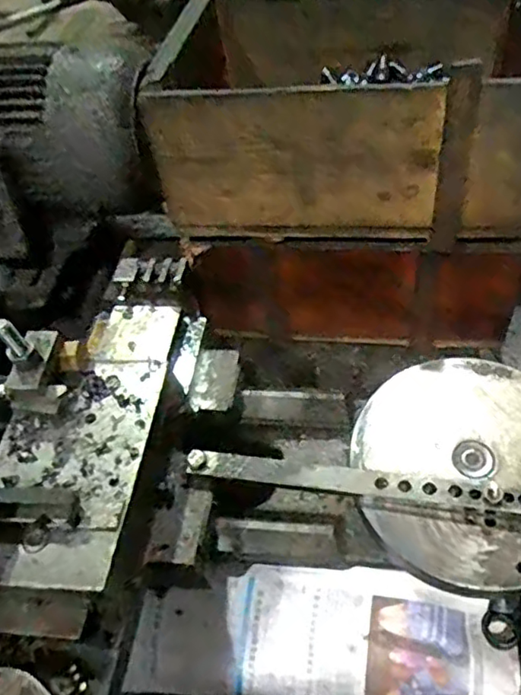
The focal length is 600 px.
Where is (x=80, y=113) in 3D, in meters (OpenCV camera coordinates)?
(-0.199, -0.260, 0.675)

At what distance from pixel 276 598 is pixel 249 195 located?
36.2 cm

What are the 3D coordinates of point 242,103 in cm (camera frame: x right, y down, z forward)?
(-1.5, -20.1, 49.3)

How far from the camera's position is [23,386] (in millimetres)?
459

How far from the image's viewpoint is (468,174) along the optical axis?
49.7 cm

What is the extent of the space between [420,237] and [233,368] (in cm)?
21.7

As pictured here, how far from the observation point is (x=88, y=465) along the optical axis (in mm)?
441

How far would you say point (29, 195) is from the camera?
0.677m

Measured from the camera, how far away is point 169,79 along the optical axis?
0.521m

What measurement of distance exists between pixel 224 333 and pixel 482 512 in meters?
0.392

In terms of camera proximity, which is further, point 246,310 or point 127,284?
point 246,310

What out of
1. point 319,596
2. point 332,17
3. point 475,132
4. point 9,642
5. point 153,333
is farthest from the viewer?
point 332,17

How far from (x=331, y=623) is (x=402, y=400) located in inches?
7.79

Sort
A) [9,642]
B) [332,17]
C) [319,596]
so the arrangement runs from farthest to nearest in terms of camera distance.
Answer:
[332,17] → [319,596] → [9,642]

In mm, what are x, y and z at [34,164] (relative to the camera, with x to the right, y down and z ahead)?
(-242, -197, 661)

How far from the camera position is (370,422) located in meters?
0.492

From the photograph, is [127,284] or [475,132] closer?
[475,132]

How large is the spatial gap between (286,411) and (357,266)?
176 mm

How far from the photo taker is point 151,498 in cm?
45.6

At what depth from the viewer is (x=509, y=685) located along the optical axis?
47.7 cm

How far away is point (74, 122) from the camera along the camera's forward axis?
676 mm

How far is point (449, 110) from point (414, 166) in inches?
2.20

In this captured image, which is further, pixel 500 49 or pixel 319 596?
pixel 500 49
